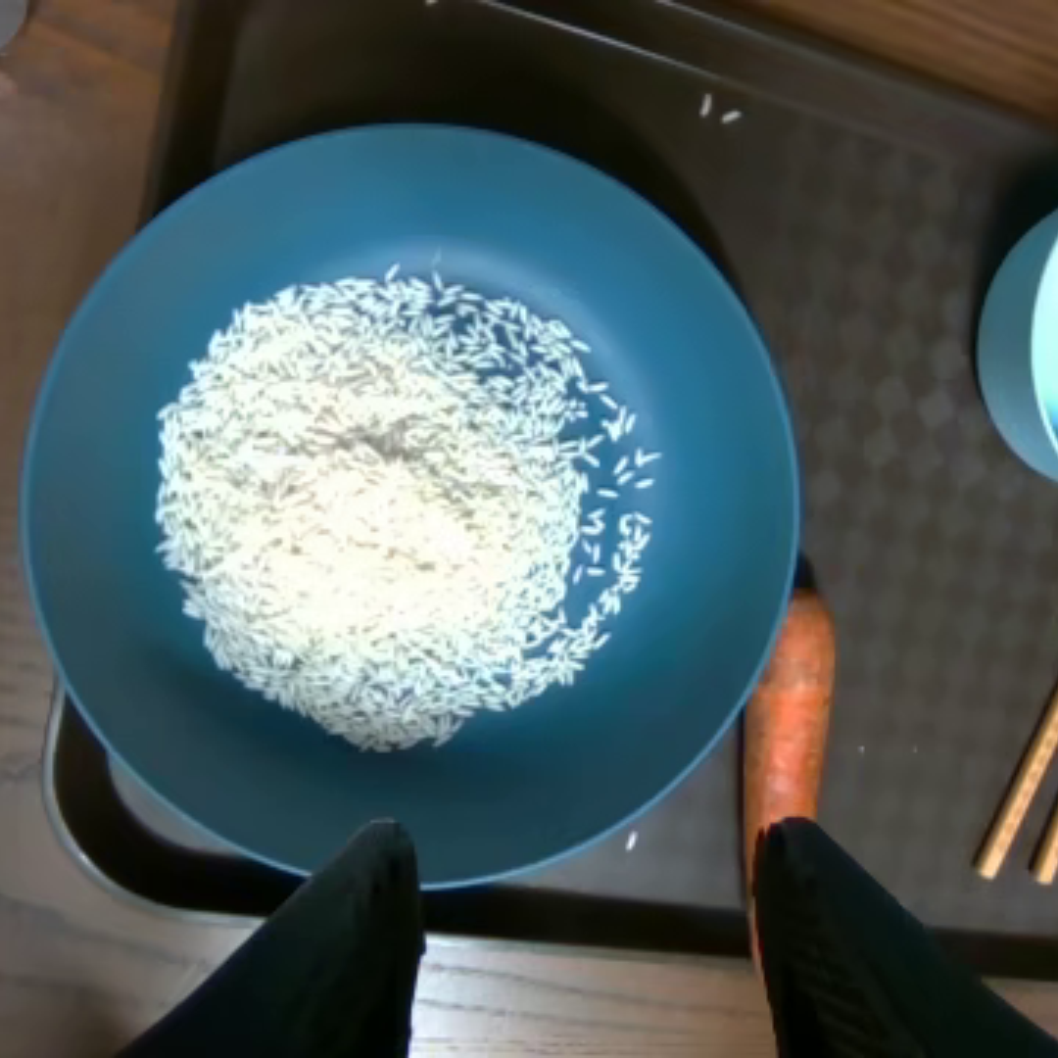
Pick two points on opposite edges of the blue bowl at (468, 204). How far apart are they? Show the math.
Physical size ≈ 20.4 cm
Edge pixels: (28, 461), (796, 546)
Apparent size = √((796 − 28)² + (546 − 461)²) = 773 px
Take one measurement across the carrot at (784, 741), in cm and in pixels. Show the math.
Physical size ≈ 2.6 cm
Edge pixels: (745, 737), (824, 746)
Apparent size = √((824 − 745)² + (746 − 737)²) = 80 px
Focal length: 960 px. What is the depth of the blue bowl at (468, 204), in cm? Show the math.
Depth = focal length × physical size / apparent size = 960 × 20.4 / 773 = 25.3 cm
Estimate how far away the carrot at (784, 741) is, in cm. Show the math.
Depth = focal length × physical size / apparent size = 960 × 2.6 / 80 = 31.2 cm
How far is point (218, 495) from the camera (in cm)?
28.0
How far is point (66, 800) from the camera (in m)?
0.282
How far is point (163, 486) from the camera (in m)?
0.276
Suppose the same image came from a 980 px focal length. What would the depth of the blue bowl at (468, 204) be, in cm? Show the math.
Depth = focal length × physical size / apparent size = 980 × 20.4 / 773 = 25.9 cm
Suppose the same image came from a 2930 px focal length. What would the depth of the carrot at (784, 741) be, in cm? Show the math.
Depth = focal length × physical size / apparent size = 2930 × 2.6 / 80 = 95.2 cm
